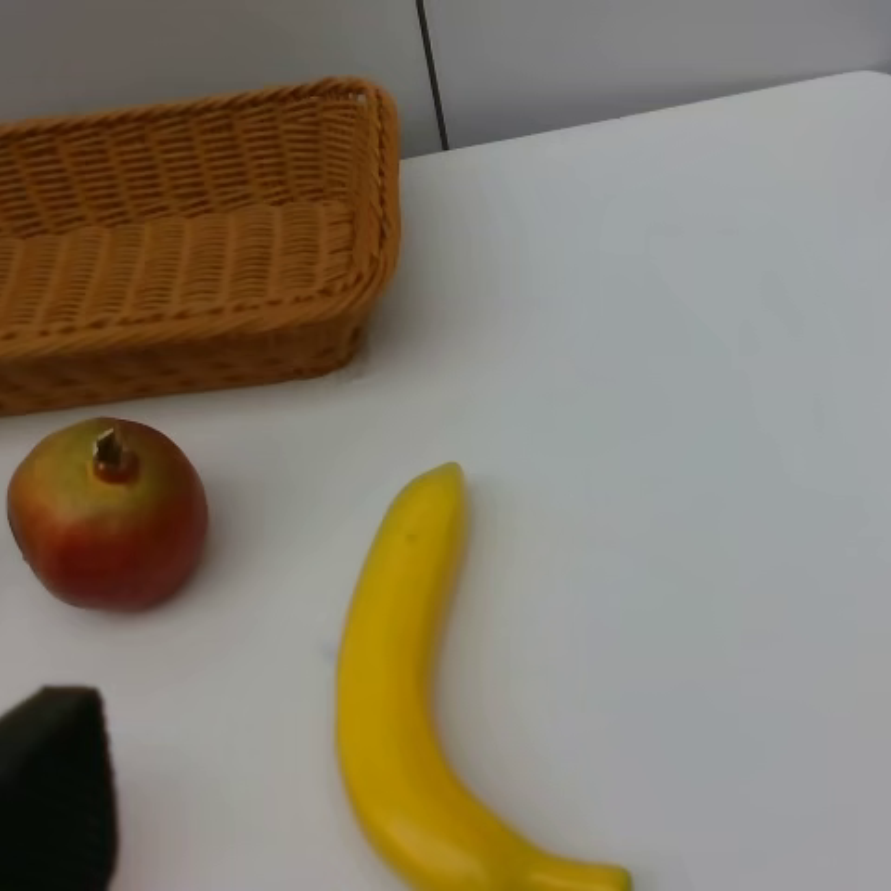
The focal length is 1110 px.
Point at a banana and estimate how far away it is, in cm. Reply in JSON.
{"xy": [400, 689], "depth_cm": 39.3}
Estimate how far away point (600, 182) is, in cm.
62.0
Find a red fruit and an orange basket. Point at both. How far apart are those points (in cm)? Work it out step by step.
Red fruit: pixel (108, 518), depth ≈ 41.2 cm
Orange basket: pixel (151, 342), depth ≈ 47.9 cm
Offset across the image ≈ 7.1 cm
Depth offset = 47.9 − 41.2 = 6.7 cm
Distance = √(offset across the image² + depth offset²) = √(7.1² + 6.7²) = 9.8 cm
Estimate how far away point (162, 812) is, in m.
0.398
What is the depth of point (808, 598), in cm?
42.5
